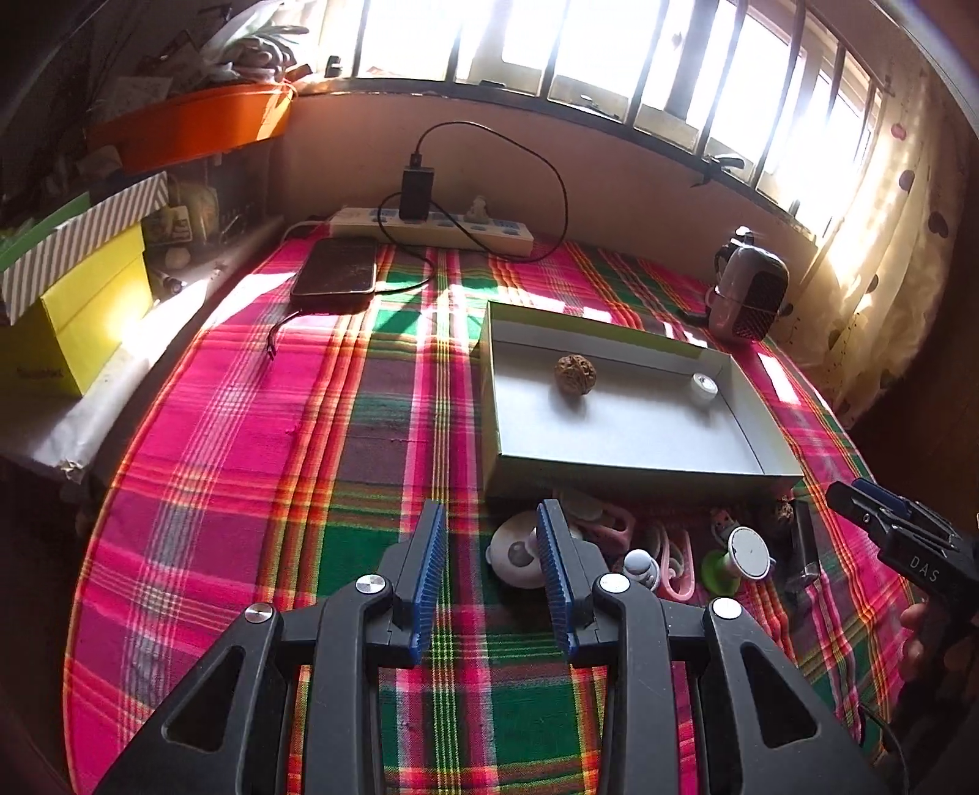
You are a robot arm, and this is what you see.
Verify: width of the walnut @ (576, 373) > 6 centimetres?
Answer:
No.
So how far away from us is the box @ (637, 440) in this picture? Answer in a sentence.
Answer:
Measured from the camera, the box @ (637, 440) is 24.9 centimetres away.
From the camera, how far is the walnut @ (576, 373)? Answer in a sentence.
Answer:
The z-distance from the camera to the walnut @ (576, 373) is 25.4 centimetres.
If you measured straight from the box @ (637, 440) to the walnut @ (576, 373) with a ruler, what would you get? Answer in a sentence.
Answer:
The Euclidean distance from the box @ (637, 440) to the walnut @ (576, 373) measures 6.3 centimetres.
